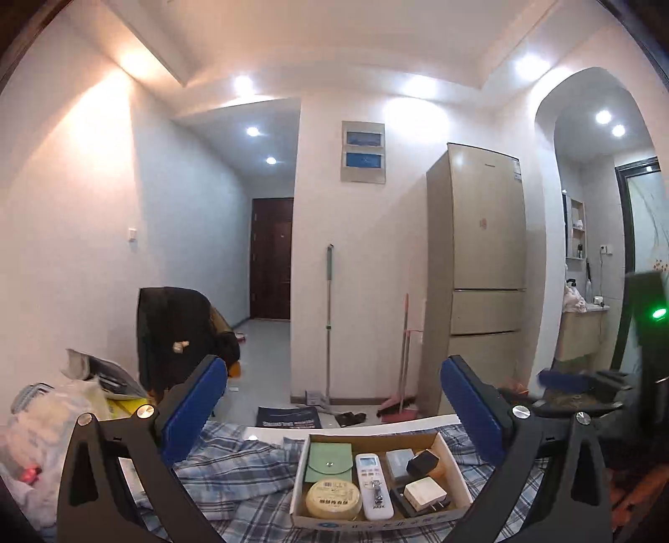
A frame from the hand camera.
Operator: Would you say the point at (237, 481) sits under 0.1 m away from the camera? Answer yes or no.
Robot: no
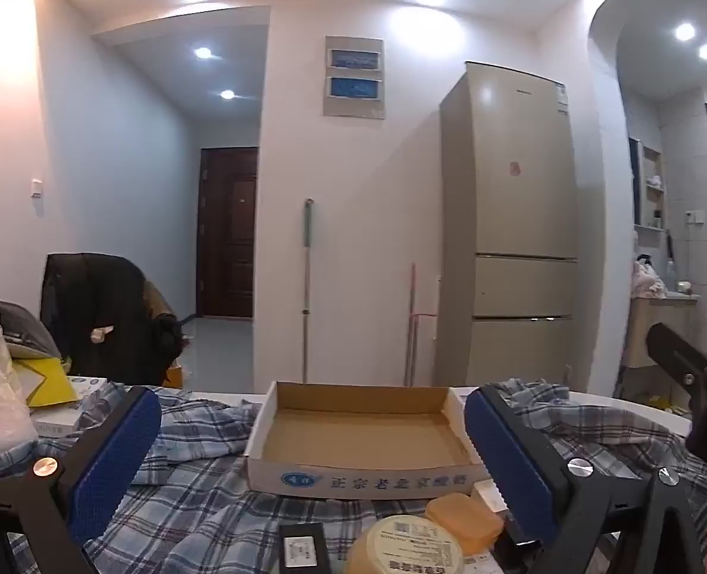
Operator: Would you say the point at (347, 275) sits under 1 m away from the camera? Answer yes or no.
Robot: no
